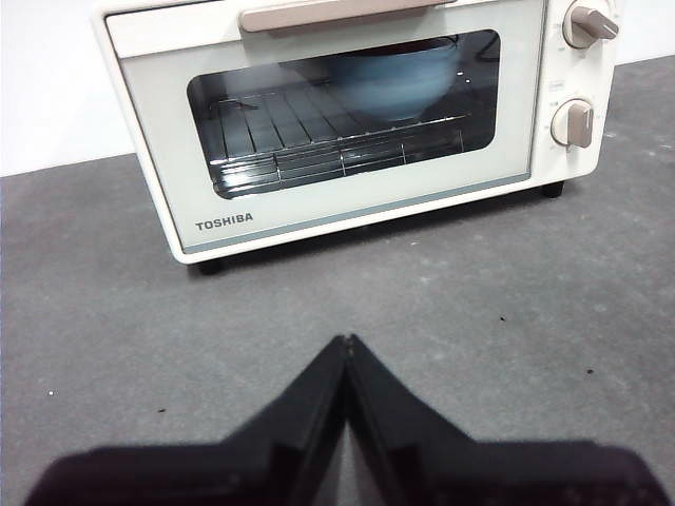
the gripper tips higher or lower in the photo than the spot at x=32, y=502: Higher
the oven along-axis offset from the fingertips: 26 centimetres
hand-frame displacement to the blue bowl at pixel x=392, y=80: Right: 3 centimetres, up: 7 centimetres, forward: 26 centimetres
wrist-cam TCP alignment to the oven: Right: 0 centimetres, up: 4 centimetres
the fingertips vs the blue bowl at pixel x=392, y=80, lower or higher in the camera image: Lower
